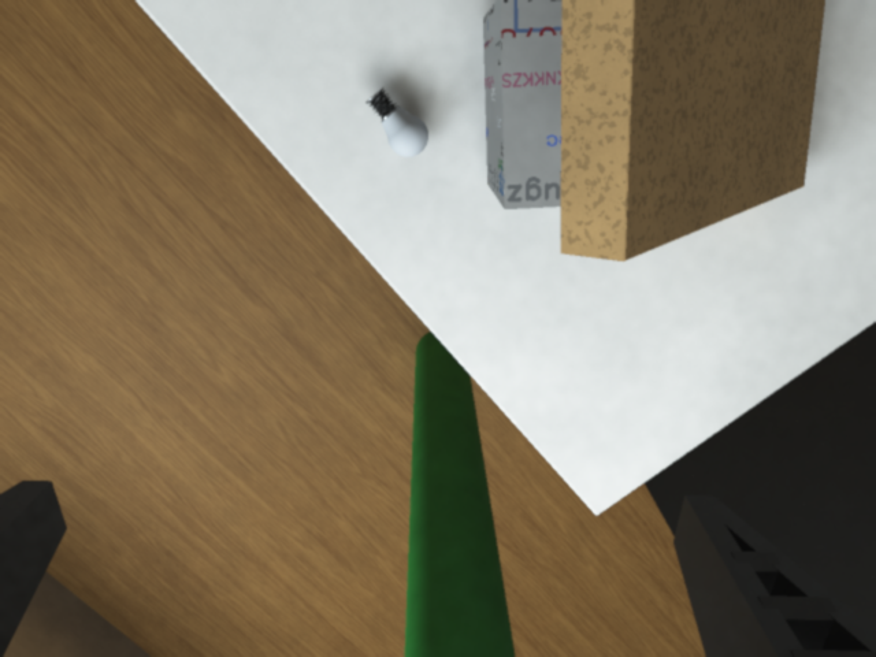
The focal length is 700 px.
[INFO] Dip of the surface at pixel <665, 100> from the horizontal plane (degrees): 47°
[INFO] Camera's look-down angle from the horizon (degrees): 71°
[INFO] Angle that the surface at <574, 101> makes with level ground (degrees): 43°
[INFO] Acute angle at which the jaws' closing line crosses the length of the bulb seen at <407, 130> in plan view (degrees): 49°
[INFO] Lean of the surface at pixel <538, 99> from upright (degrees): 90°
